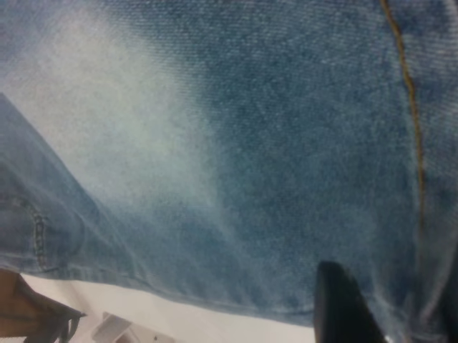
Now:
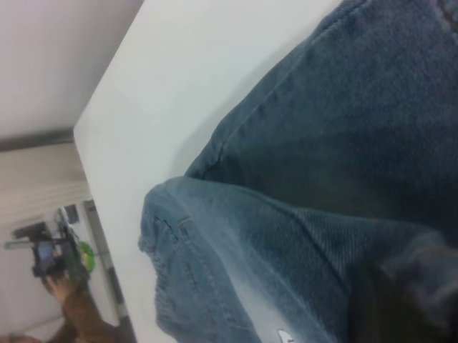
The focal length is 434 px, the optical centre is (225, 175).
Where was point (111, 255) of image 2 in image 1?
out of view
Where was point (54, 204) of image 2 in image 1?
out of view
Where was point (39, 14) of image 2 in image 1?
out of view
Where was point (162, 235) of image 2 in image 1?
out of view
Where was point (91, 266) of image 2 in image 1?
out of view
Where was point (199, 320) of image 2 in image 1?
out of view
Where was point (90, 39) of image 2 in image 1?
out of view
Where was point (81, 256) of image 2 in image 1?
out of view
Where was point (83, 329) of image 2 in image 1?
out of view
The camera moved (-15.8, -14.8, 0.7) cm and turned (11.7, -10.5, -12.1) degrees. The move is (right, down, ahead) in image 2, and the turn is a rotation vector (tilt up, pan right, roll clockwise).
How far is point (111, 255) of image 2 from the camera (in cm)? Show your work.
Match in image 1: out of view, so can't triangulate
Depth ≈ 84.8 cm
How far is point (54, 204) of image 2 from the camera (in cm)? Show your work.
Match in image 1: out of view, so can't triangulate
Depth ≈ 95.7 cm
